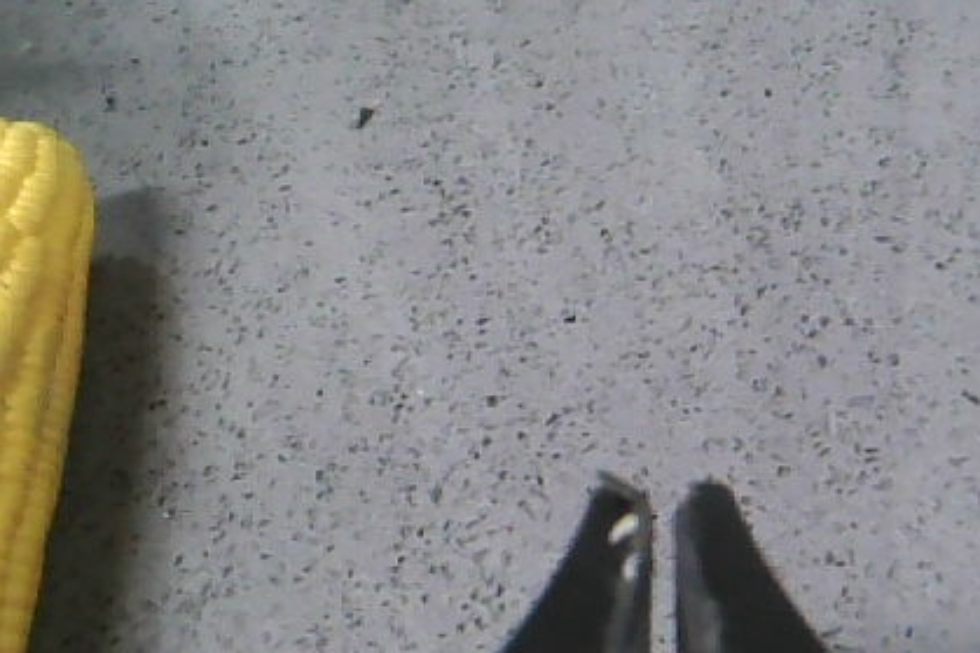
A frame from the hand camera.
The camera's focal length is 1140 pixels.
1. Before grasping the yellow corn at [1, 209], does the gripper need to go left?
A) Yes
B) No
A) Yes
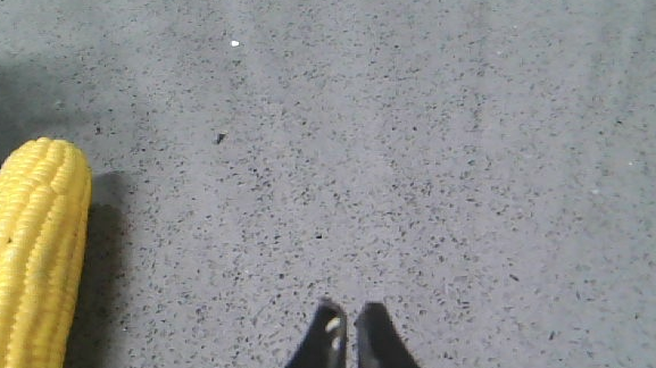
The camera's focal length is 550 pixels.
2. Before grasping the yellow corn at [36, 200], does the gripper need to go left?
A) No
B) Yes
B) Yes
